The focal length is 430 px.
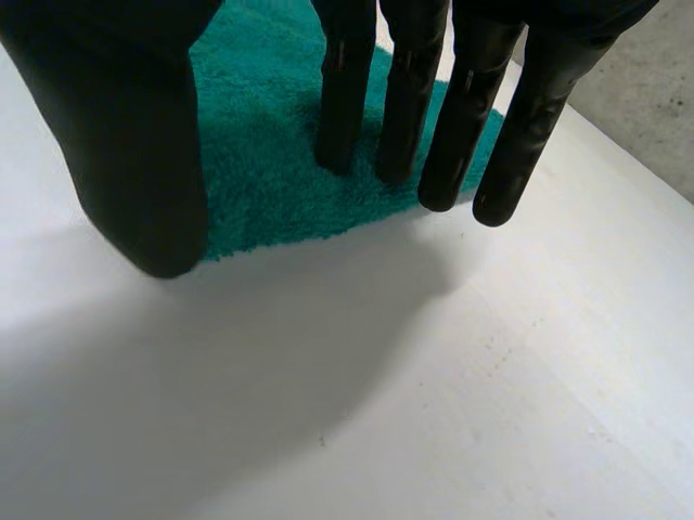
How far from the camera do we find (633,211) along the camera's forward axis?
0.439 m

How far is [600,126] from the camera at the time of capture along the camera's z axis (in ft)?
1.954

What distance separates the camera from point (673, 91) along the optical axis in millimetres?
535

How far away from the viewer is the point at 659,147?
560mm

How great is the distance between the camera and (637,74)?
0.555 metres

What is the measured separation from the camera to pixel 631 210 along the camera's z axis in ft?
1.438

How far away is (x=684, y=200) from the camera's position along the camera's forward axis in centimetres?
54.9

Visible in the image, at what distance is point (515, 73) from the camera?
1.957 feet
